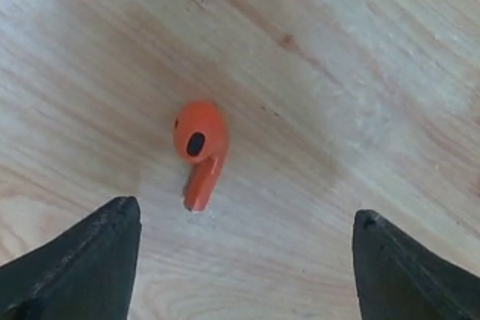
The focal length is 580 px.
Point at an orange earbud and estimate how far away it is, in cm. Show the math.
Location: (200, 134)
Edge pixels: (194, 101), (210, 196)
Size in the image = sqrt((210 - 194)^2 + (196 - 101)^2) = 96 px
True size: about 2.7 cm
Distance from the camera = focal length * true size / size in the image = 580 * 2.7 / 96 = 16.3 cm
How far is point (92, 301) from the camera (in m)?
0.11
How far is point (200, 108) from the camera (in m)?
0.15
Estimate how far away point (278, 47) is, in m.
0.15
